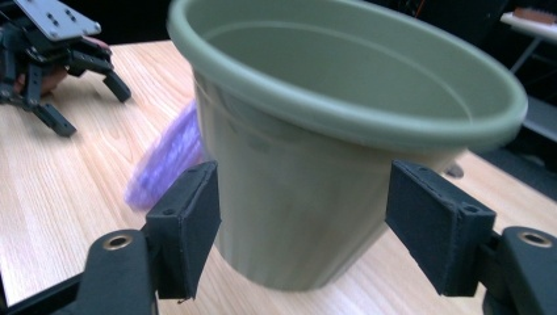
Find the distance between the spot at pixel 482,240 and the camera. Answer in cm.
6.5 centimetres
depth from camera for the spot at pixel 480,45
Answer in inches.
57.0 inches
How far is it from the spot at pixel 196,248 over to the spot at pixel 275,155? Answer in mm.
73 millimetres
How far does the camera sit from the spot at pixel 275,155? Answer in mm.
140 millimetres
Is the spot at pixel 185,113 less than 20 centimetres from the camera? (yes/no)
no
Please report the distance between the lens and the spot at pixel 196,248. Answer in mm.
74 millimetres
